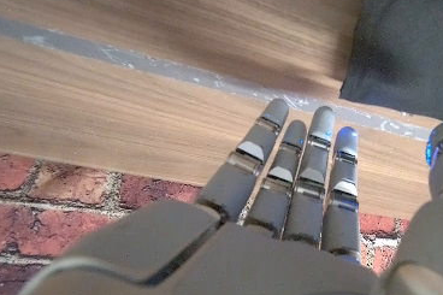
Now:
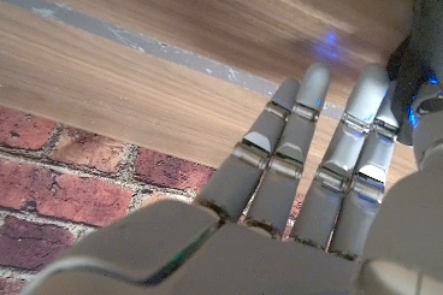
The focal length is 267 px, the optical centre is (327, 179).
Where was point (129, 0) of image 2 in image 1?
[121, 18]
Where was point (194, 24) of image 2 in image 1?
[183, 35]
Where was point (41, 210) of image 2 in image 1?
[24, 250]
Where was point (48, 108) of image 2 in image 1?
[28, 144]
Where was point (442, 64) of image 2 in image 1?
[404, 41]
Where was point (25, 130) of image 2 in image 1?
[2, 171]
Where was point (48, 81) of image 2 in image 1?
[31, 112]
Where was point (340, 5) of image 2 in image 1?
[313, 2]
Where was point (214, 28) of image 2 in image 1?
[202, 36]
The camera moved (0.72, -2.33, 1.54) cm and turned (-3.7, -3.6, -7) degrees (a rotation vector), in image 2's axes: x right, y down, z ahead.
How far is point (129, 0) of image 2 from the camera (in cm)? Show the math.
Match in image 1: (121, 18)
Lens distortion: small, but non-square pixels can throw off triangulation
Depth ≈ 14.9 cm
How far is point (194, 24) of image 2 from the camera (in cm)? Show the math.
Match in image 1: (183, 35)
Lens distortion: small, but non-square pixels can throw off triangulation
Depth ≈ 15.5 cm
